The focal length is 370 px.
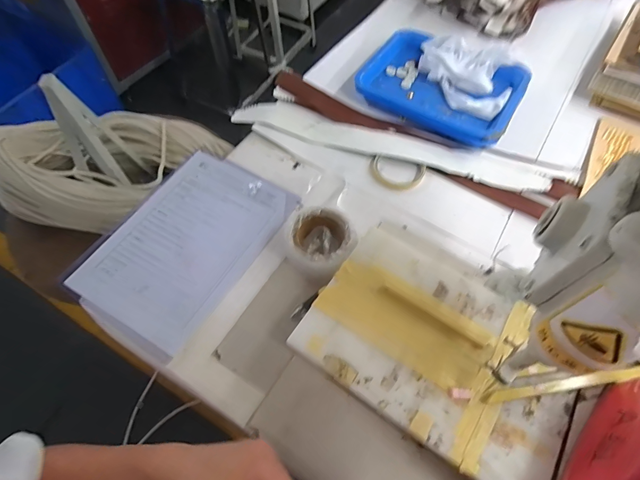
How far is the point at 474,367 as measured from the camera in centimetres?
41.7

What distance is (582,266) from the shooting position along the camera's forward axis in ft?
0.769

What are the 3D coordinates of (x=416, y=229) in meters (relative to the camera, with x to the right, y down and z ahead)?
(0.151, -0.016, 0.582)

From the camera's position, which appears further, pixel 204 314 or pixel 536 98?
pixel 536 98

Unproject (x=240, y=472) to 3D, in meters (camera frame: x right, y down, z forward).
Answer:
(-0.066, 0.195, 0.312)

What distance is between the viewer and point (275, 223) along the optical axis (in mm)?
582

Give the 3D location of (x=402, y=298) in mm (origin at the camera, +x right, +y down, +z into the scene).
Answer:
(102, 72, 459)

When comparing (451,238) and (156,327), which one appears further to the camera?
(451,238)

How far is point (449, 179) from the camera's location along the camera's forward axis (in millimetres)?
622

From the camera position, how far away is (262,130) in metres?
0.650

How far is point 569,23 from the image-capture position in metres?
0.818

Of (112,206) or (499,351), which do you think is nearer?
(499,351)

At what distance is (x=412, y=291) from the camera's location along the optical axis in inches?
18.36

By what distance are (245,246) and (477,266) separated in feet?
1.140

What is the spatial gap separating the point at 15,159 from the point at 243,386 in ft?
2.756

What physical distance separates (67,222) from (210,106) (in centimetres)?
92.2

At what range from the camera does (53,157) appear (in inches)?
34.99

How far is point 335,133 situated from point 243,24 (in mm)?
1327

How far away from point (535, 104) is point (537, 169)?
0.164 metres

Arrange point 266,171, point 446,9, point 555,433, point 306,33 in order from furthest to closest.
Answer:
point 306,33 → point 446,9 → point 266,171 → point 555,433

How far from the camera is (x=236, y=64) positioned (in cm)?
173.5

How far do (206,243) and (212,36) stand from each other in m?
1.151

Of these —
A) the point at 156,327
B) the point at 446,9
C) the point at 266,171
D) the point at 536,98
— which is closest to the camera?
the point at 156,327
